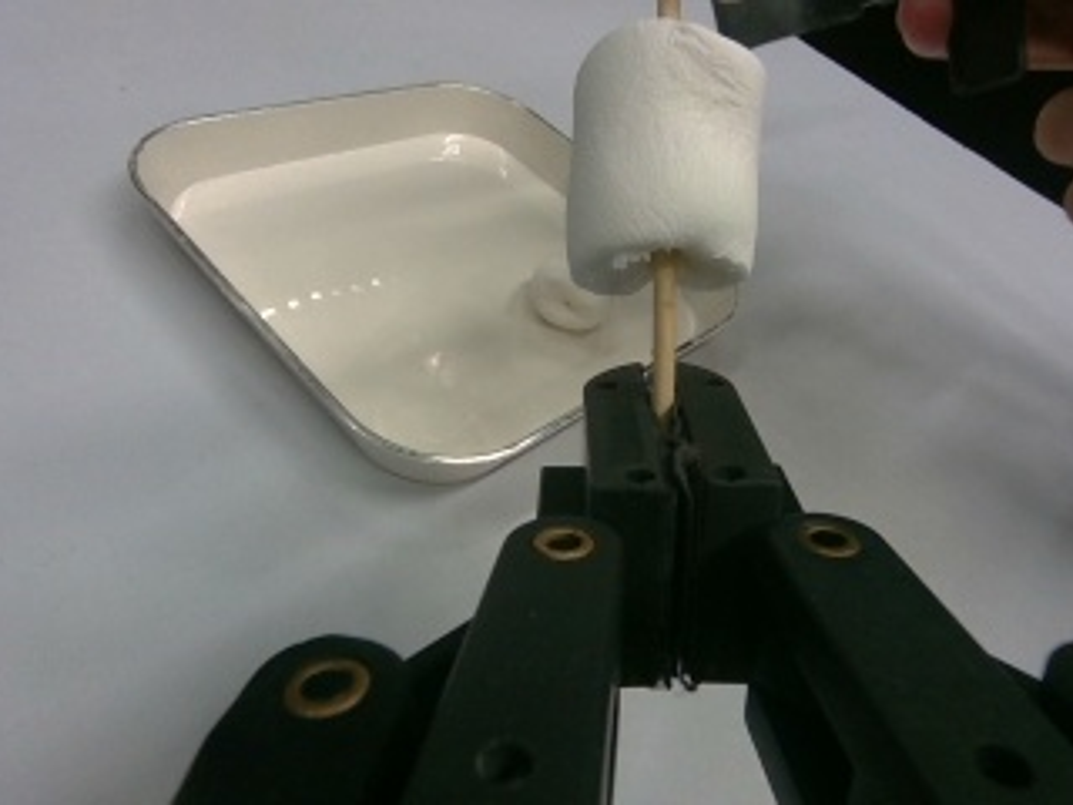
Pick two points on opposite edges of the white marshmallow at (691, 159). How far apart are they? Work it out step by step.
Actual size ≈ 3.2 cm
Endpoints: (573, 153), (761, 163)
Size in the image = √((761 - 573)² + (163 - 153)²) = 188 px
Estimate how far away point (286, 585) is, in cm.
15.7
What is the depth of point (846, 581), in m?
0.067
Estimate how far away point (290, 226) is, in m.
0.230
